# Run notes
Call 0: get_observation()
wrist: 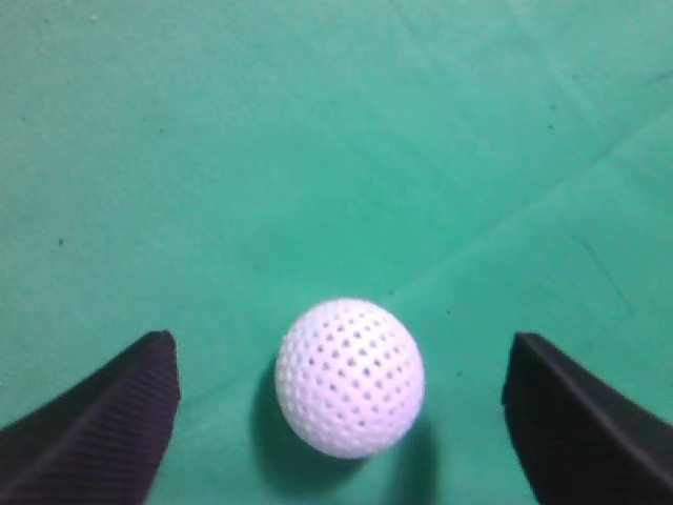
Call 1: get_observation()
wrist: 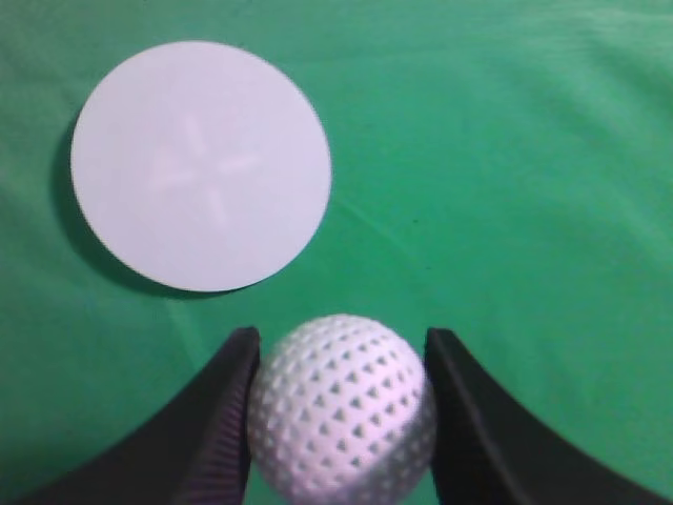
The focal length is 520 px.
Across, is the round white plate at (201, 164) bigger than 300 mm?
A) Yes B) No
B
